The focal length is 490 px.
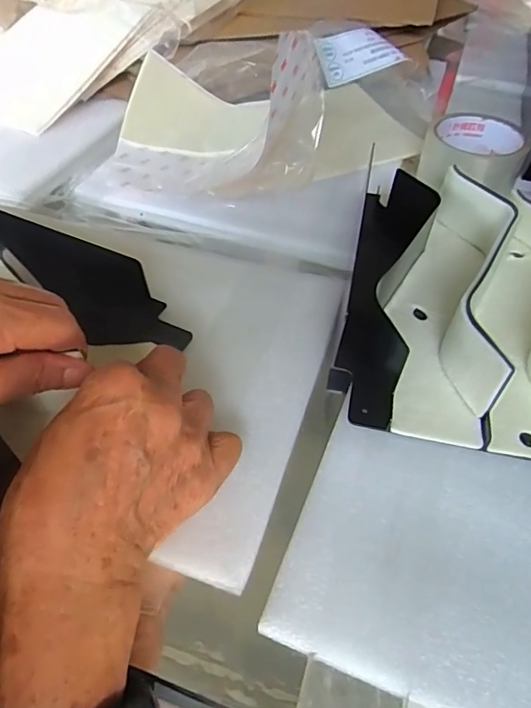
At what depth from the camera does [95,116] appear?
0.562 m

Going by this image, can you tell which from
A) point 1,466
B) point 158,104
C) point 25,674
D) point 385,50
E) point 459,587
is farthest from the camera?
point 158,104

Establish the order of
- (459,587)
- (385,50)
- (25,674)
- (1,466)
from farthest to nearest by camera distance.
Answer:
(385,50) > (1,466) > (459,587) > (25,674)

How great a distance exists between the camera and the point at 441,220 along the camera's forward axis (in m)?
0.424

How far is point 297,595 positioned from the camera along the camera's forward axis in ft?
0.756

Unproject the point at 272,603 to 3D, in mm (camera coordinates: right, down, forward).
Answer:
(3, 116, 229)

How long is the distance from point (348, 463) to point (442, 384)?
8.4cm

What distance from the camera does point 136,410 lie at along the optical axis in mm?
212

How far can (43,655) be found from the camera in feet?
0.571

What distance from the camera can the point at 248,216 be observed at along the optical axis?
437 millimetres

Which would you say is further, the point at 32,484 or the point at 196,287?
the point at 196,287

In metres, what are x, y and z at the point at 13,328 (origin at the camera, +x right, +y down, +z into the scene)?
(-0.114, -0.011, 0.224)

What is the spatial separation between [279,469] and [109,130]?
46.1cm

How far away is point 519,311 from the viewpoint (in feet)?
1.224

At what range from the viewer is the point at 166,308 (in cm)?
35.8

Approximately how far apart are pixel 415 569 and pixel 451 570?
1.7 centimetres

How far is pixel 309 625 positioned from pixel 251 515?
58 mm

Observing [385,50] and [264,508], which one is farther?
[385,50]

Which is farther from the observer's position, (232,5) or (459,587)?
(232,5)

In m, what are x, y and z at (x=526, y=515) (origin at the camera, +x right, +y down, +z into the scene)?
(0.138, 0.085, 0.259)

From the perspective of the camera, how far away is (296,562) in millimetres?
240

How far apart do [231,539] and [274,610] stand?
0.039m

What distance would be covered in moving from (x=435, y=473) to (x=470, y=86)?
2.017 ft
